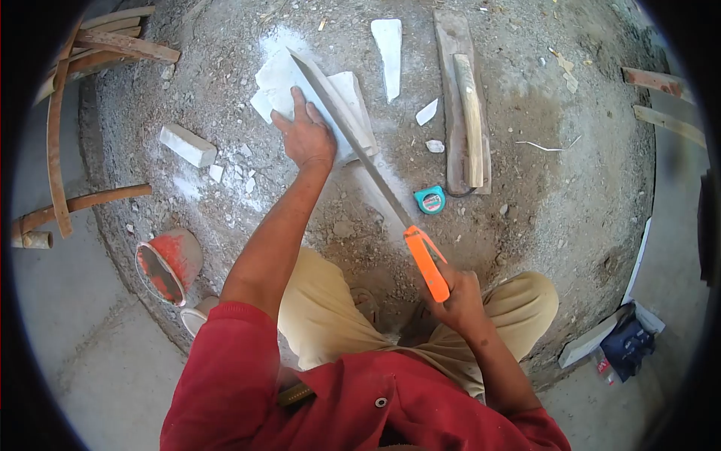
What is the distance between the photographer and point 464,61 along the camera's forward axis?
375 millimetres

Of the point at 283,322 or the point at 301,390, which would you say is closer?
the point at 301,390

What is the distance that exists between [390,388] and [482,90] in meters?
0.593

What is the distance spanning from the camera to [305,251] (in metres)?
0.385

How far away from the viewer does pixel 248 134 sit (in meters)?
0.553

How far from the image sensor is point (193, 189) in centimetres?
63.0

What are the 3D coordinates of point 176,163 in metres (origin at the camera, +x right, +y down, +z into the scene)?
(-0.673, -0.233, 0.600)

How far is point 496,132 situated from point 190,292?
4.389 feet

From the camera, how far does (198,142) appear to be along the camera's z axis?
509 millimetres

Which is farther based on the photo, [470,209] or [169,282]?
[169,282]

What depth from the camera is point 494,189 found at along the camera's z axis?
0.513 metres

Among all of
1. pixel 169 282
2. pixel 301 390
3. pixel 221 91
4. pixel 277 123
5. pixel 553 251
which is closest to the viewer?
pixel 301 390

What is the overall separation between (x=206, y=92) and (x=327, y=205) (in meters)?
0.524

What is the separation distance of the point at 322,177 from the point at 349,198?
225 millimetres

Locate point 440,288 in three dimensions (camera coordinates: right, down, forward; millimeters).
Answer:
(104, 83, 297)

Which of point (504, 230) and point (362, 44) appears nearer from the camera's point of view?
point (362, 44)

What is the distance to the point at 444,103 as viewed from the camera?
1.491 feet

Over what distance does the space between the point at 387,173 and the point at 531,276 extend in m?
0.402

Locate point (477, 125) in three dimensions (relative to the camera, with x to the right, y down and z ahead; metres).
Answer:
(0.236, -0.213, 0.405)

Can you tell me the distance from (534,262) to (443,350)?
16.73 inches

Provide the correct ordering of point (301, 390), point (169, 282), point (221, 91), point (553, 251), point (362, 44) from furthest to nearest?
point (169, 282) > point (553, 251) > point (221, 91) > point (362, 44) > point (301, 390)

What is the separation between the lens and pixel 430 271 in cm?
31.0

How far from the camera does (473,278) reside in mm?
301
